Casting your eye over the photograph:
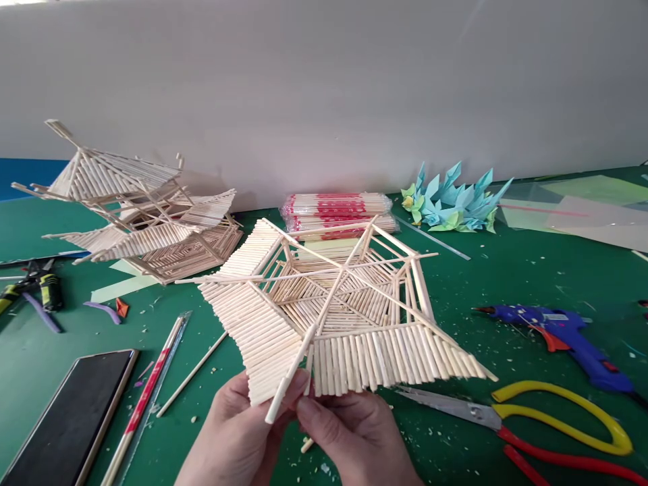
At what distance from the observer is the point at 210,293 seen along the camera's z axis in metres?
0.222

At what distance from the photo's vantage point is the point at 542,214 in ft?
1.582

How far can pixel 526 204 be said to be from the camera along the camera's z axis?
51.4 cm

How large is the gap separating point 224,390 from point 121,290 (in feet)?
1.166

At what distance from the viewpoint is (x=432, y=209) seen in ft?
1.485

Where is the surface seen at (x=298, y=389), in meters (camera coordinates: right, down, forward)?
(-0.018, 0.137, 0.151)

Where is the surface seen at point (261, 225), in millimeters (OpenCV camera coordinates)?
(-92, -34, 308)

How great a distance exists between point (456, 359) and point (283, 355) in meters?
0.133

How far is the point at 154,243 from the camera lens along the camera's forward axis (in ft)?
0.992

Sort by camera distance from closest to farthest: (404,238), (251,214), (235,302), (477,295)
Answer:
1. (235,302)
2. (477,295)
3. (404,238)
4. (251,214)

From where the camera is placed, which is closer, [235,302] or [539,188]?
[235,302]

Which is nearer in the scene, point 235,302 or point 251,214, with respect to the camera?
point 235,302

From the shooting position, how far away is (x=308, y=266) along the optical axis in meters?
0.383

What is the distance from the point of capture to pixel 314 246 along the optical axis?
0.420 m

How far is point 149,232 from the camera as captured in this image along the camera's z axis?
0.312 metres

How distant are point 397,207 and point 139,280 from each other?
57.5cm

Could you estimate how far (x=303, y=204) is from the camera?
45.3 cm

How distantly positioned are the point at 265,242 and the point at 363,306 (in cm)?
18.9

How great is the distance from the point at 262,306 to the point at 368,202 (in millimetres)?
350

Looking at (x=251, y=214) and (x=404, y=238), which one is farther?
(x=251, y=214)

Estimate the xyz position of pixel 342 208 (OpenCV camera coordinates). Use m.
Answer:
(0.036, -0.096, 0.438)

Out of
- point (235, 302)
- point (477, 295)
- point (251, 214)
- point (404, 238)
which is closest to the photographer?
point (235, 302)

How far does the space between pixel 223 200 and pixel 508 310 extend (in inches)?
19.15
